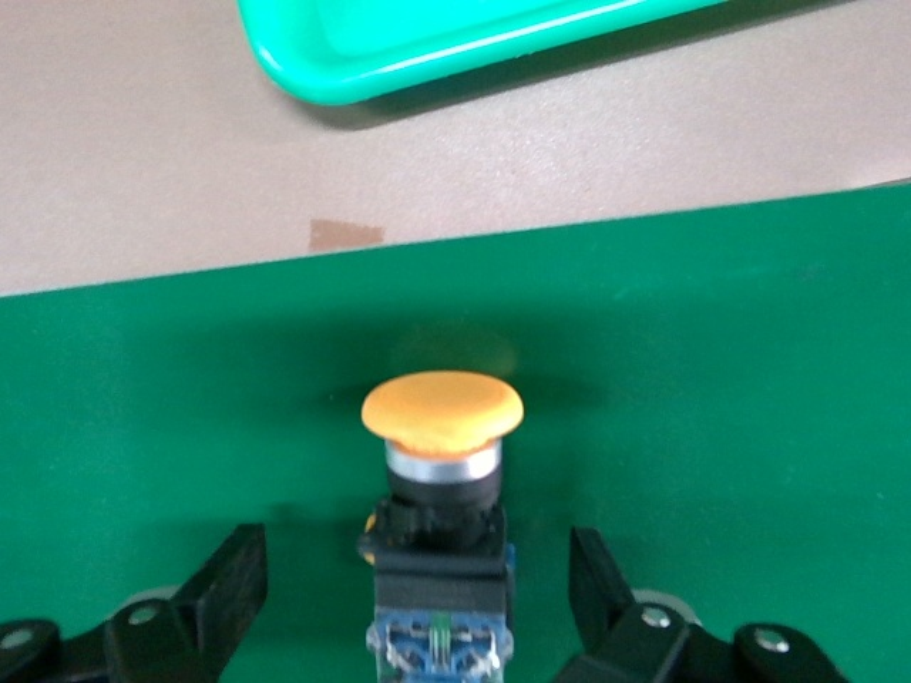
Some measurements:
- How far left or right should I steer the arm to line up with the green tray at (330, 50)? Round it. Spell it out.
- four centimetres left
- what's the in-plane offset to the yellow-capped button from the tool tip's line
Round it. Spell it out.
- one centimetre right and five centimetres up
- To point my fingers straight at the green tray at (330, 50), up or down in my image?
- up
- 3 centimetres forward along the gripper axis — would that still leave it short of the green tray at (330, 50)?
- yes
